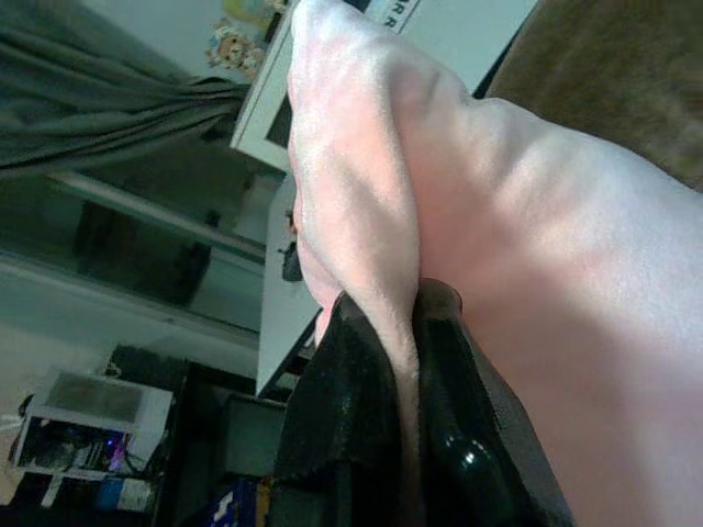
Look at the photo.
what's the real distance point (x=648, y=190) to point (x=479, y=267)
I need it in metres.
0.049 m
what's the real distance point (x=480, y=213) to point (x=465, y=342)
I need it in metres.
0.052 m
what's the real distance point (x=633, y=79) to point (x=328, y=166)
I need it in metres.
0.402 m
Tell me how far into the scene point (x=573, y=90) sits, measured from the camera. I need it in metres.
0.417 m
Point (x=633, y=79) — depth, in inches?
15.1 in
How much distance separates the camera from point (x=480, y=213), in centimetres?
11.1 cm
